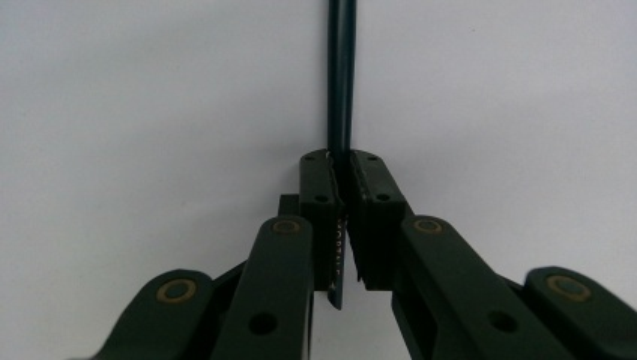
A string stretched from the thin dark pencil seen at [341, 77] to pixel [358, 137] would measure 0.020 meters.
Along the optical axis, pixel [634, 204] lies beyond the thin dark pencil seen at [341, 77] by 0.028 meters.
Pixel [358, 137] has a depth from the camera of 0.105 meters.
